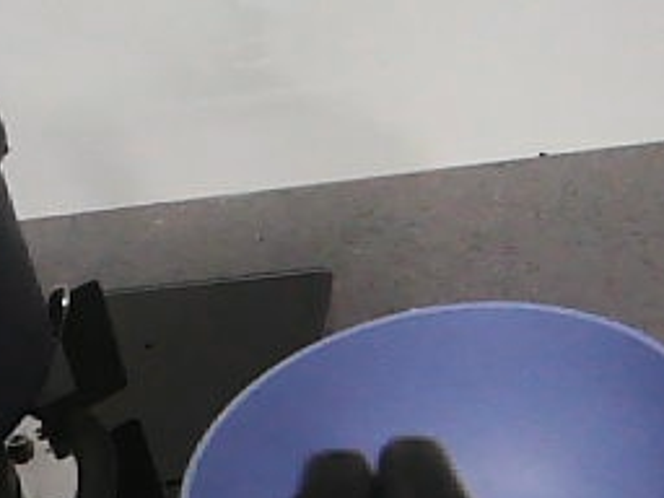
Input: Can you tell how far the light blue bowl near (x=530, y=442) is from the camera, in centimeters? Return JSON.
Output: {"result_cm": 43.1}
Input: At what distance from the camera does the surface at (x=354, y=1) appear, in centimeters? Return JSON.
Output: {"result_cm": 63.9}
Input: What's the spatial distance between the light blue bowl near (x=530, y=442) and the surface at (x=79, y=216), in centimeters? Return JSON.
Output: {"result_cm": 36.0}
